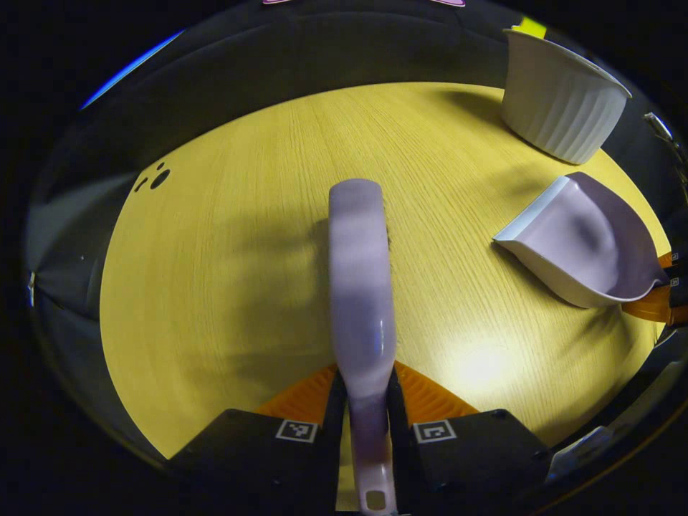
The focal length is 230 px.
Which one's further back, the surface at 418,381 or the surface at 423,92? surface at 423,92
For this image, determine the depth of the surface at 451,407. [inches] 2.9
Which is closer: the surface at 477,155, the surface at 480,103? surface at 477,155
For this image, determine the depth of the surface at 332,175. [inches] 8.8
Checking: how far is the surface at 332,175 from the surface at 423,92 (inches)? 10.8
